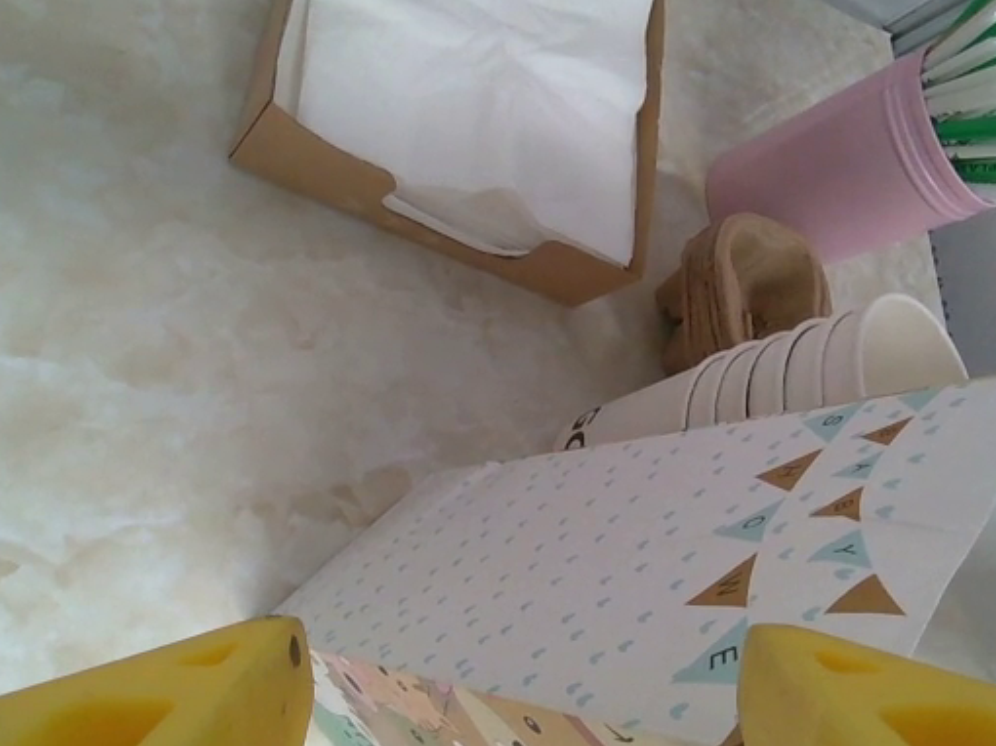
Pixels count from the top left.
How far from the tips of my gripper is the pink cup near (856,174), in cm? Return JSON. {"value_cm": 44.6}
